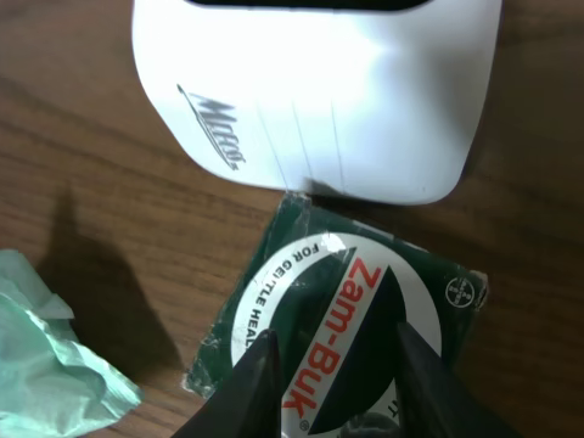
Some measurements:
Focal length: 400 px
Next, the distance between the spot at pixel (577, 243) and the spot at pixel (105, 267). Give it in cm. approximately 16.4 centimetres
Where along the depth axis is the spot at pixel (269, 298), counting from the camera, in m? approximately 0.113 metres
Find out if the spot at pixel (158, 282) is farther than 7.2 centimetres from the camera yes
